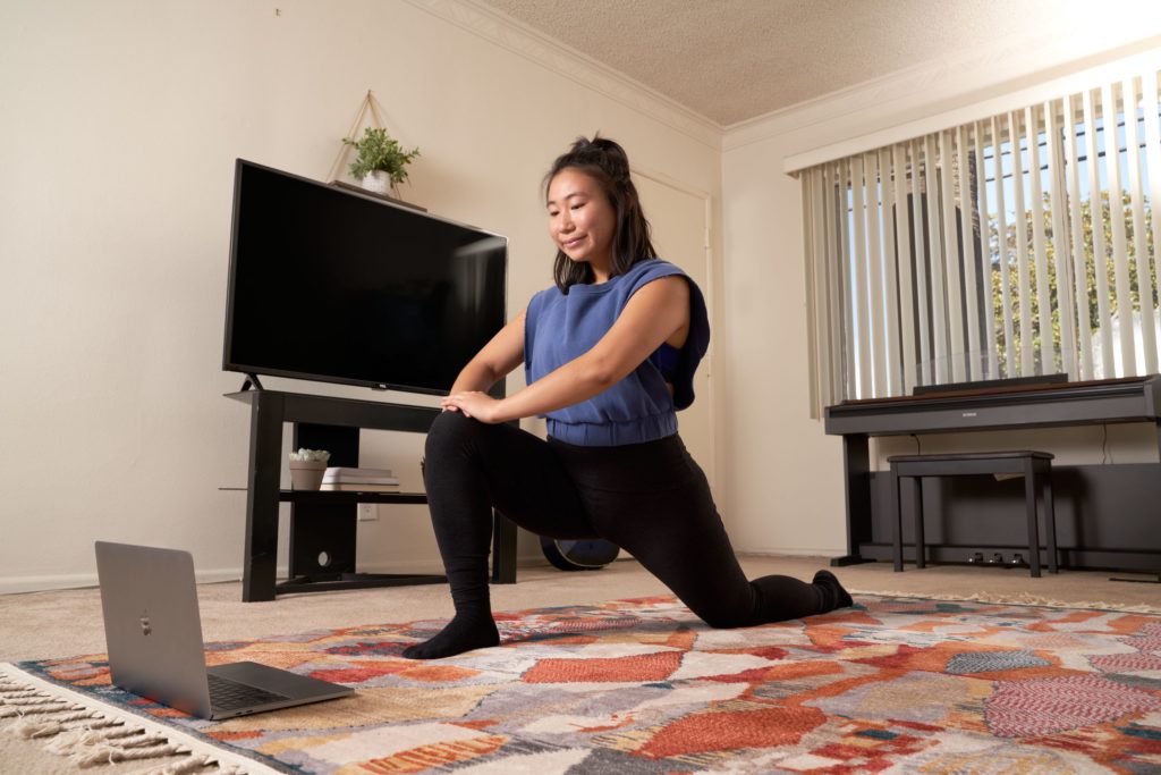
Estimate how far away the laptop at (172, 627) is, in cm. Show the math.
Edges: (96, 542), (292, 708)
Actual size ~ 28.8 cm
Size in the image = sqrt((292 - 96)**2 + (708 - 542)**2) = 257 px
Focal length ~ 880 px
Depth = focal length * actual size / size in the image = 880 * 28.8 / 257 = 98.6 cm
